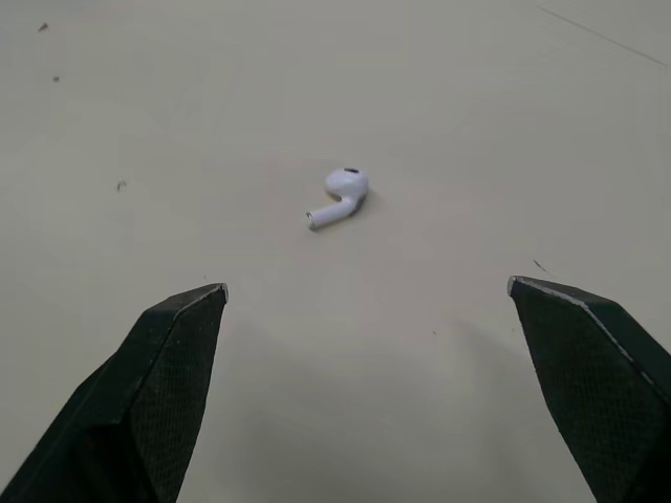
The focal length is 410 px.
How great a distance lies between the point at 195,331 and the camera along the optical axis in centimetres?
8.0

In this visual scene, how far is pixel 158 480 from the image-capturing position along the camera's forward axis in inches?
2.45

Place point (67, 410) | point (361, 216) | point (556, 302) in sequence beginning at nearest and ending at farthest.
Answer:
point (67, 410) < point (556, 302) < point (361, 216)

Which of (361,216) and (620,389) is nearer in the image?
(620,389)

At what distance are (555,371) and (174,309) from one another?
7.6cm

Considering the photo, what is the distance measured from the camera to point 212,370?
3.94 inches

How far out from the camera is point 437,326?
134mm

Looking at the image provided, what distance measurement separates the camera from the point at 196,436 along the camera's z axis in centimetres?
8.0

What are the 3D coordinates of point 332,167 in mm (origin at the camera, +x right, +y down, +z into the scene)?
(-2, -39, 183)

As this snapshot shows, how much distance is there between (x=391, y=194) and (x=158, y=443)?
13.9 cm

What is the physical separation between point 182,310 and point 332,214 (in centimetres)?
9.9

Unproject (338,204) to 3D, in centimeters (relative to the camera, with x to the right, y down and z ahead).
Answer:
(0.0, -2.0, 17.0)

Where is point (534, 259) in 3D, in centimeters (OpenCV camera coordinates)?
(7.7, 0.3, 15.9)

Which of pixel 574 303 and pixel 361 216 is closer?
pixel 574 303

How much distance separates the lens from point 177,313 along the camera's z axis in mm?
74

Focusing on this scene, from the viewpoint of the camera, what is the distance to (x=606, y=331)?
67 millimetres

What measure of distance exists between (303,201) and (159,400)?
0.391 ft

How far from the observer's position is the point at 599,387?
0.224 feet

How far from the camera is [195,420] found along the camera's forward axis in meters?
0.08

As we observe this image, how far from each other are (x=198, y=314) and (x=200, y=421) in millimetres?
22

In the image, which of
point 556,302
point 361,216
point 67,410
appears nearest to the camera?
point 67,410

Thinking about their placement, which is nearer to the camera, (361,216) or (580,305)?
(580,305)

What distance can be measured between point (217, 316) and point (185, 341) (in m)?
0.02
